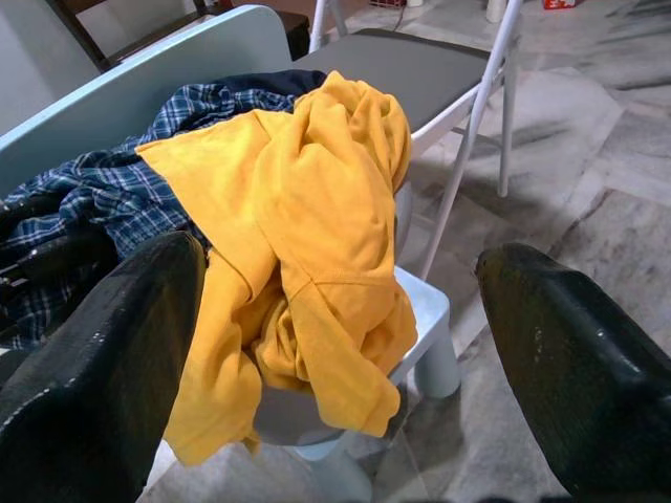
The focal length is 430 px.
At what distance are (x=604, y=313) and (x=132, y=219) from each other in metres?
0.321

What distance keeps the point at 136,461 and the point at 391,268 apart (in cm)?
22.3

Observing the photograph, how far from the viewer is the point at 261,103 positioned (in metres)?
0.448

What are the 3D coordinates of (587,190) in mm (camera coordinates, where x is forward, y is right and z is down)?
(1118, 664, -147)

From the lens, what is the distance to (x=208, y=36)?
511mm

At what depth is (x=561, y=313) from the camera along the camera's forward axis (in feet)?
0.225

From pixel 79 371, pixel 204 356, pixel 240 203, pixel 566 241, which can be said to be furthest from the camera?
pixel 566 241

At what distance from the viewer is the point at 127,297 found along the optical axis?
6.9 cm

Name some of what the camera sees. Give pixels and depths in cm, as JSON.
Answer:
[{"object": "yellow shirt", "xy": [315, 241], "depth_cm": 27.0}]

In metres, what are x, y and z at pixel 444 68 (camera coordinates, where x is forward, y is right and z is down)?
(0.807, 0.207, -0.336)

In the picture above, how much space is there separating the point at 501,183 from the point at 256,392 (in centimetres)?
100.2

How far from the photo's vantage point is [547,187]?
1148 millimetres

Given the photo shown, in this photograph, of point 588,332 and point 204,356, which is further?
point 204,356

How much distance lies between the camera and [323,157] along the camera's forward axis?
0.978 ft

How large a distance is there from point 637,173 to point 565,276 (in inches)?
51.86

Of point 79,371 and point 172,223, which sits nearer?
point 79,371

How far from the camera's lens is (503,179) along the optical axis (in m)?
1.080

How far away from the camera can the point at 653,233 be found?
3.282 ft
